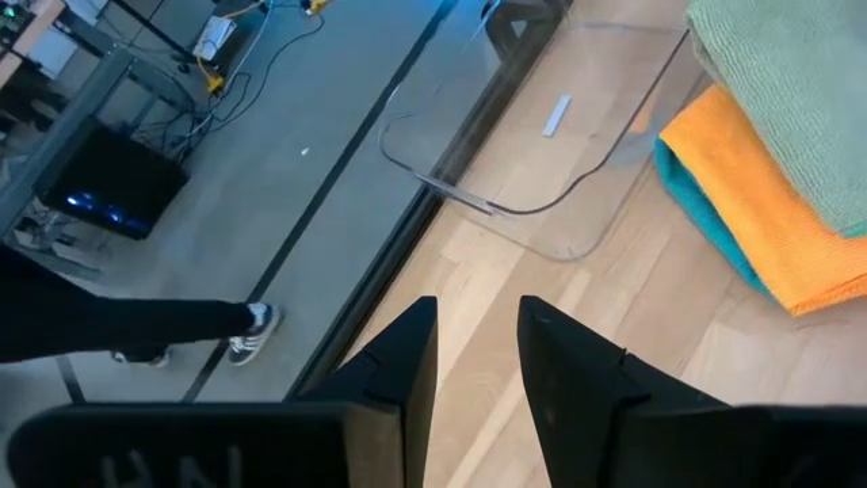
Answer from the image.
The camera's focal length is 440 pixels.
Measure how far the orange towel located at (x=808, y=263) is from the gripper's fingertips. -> Around 23.7 centimetres
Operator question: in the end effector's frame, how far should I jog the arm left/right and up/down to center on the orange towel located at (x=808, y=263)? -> Right: 19.6 centimetres, down: 3.5 centimetres
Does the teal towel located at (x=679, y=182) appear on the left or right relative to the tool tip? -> Right
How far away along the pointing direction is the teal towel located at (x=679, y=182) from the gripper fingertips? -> Around 21.6 centimetres
